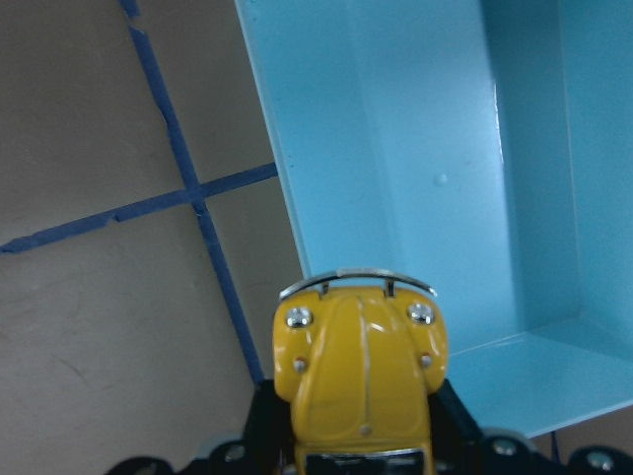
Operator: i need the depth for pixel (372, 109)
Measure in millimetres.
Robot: 330 mm
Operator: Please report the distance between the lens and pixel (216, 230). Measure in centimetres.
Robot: 34.0 cm
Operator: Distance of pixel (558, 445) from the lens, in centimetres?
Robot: 41.8 cm
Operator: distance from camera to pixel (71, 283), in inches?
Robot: 13.2 in
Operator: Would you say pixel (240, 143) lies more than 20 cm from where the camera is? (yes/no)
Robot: yes
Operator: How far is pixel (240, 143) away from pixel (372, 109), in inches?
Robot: 3.8 in
